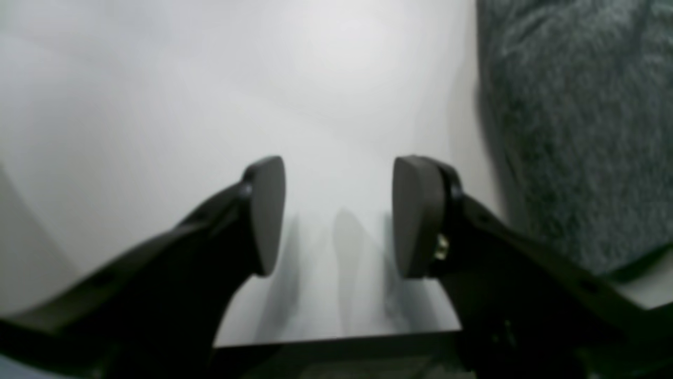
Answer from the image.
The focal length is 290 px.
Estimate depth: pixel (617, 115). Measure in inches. 4.6in.
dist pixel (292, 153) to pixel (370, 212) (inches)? 2.1in.
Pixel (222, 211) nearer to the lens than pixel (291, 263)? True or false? True.
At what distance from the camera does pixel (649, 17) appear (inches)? 4.9in.
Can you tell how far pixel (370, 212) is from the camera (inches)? 5.9in.
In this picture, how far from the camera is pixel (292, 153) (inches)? 6.1in.
